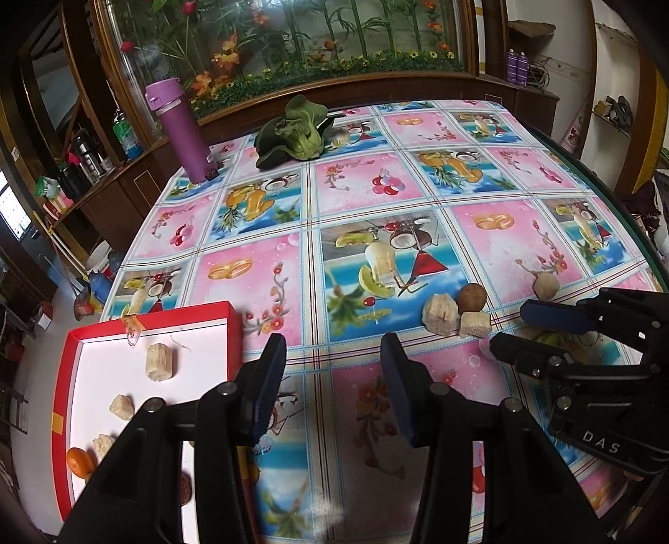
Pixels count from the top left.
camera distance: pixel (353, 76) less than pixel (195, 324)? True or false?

false

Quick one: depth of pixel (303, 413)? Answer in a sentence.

The distance between the lens and pixel (303, 413) is 15.4 cm.

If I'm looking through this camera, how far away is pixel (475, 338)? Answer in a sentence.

The estimated depth of pixel (475, 338) from the camera is 16.3 cm.

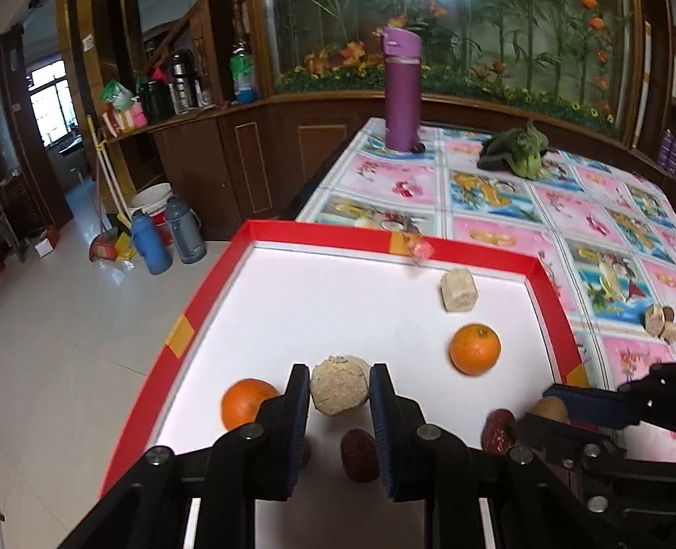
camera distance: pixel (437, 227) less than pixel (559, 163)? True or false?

true

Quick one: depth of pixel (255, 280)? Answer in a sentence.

The distance between the lens and pixel (255, 280) is 23.7 cm.

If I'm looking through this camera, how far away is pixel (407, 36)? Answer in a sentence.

The estimated depth of pixel (407, 36) from the camera is 35.9 cm.

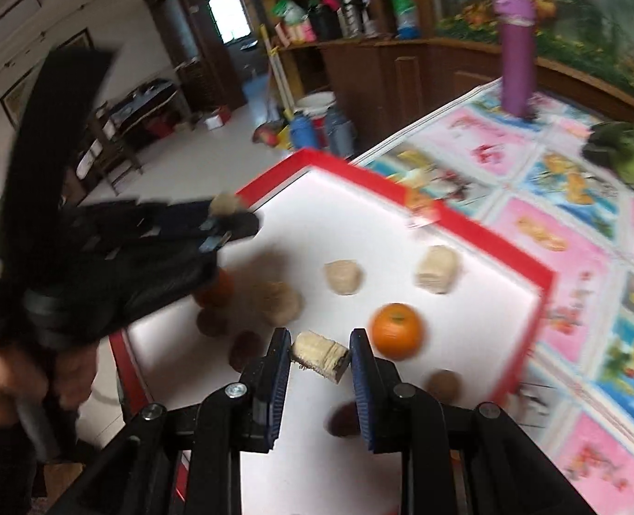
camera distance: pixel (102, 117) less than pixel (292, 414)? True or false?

false

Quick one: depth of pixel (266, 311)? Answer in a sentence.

The distance between the lens and pixel (266, 311) is 17.8 cm.

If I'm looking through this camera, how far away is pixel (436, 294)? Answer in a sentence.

The estimated depth of pixel (436, 294) from the camera is 17.7 cm.

